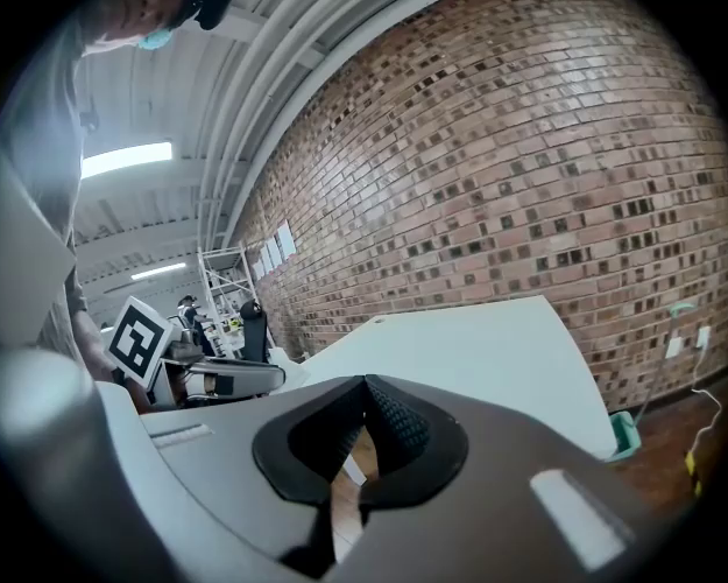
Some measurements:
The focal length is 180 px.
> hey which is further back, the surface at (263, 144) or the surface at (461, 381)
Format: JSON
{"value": "surface at (263, 144)"}
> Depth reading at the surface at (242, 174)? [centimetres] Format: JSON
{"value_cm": 182}
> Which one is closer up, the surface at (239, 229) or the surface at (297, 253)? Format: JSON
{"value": "surface at (297, 253)"}
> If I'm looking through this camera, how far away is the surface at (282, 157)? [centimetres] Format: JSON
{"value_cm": 123}
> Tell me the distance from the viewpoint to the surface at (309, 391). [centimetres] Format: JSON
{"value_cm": 8}
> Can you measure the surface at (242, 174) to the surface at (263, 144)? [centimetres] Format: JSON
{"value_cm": 73}
